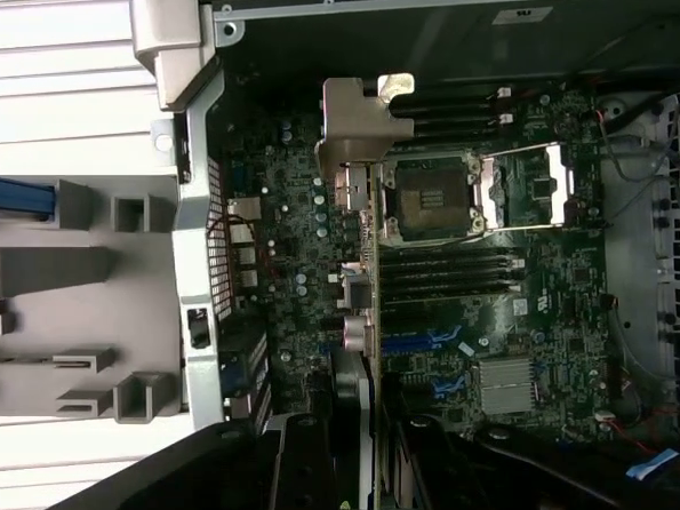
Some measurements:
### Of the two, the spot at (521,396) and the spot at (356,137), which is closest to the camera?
the spot at (356,137)

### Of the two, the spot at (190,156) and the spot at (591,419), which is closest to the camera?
the spot at (190,156)

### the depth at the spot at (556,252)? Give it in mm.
376 mm

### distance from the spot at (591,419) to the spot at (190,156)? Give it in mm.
377 mm

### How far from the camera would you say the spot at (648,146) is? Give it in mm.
388 mm

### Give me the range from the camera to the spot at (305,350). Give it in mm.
372 mm

